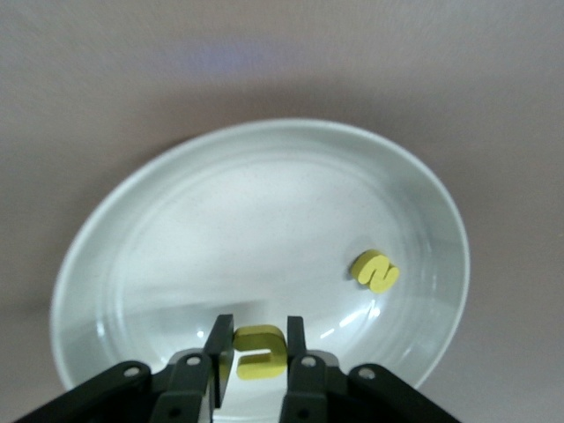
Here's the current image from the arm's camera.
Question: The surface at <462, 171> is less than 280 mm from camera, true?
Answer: Yes.

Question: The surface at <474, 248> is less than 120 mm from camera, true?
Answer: No.

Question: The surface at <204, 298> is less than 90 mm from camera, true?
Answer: No.

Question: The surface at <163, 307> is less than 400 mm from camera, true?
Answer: Yes.

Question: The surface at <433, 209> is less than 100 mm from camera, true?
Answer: No.

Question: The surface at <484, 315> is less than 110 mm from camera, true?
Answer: No.

